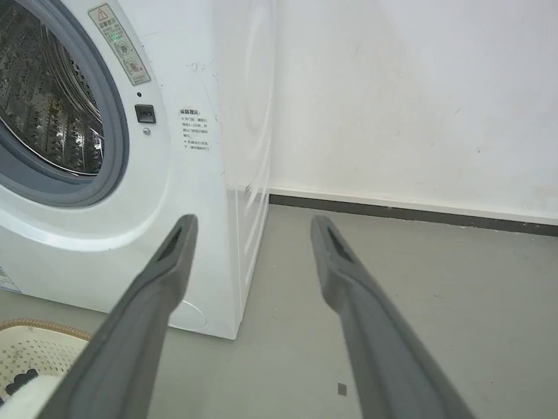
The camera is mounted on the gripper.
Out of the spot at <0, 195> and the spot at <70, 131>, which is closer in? the spot at <0, 195>
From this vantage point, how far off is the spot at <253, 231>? 64cm
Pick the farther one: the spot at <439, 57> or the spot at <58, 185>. the spot at <439, 57>
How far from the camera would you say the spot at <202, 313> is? 54cm
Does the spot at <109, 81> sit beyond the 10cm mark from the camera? yes
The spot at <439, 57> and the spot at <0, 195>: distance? 97cm
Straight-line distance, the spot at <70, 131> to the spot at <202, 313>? 54cm
